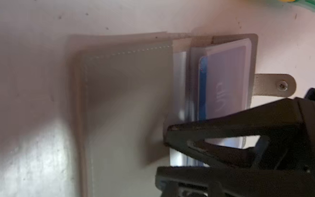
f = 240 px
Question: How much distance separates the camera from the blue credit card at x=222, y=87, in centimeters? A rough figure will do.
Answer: 17

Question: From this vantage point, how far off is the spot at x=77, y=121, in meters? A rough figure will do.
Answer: 0.12

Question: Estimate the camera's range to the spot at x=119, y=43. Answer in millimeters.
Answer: 122

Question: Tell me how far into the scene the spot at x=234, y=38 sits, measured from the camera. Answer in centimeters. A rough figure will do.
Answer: 19

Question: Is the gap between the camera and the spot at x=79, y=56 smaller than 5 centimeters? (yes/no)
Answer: no

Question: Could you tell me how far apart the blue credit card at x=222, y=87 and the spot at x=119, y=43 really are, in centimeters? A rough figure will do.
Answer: 9

